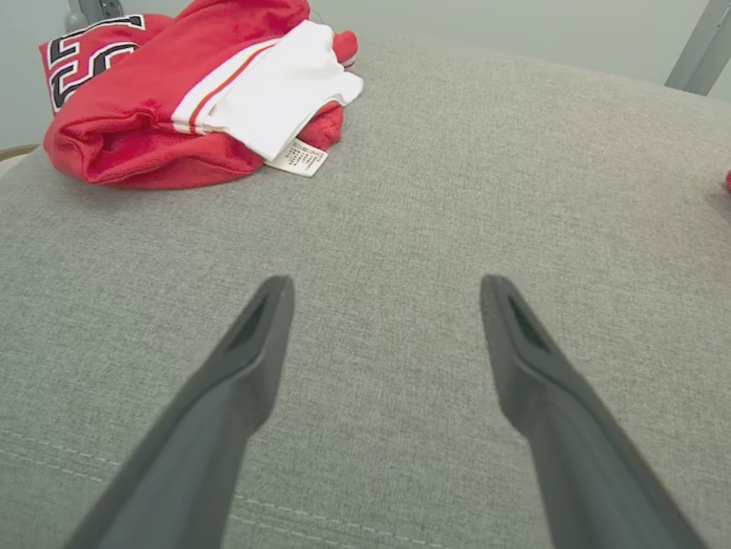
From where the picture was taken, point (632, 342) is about 225 mm away.
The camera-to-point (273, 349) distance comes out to 87 mm.
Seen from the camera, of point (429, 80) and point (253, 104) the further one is point (429, 80).
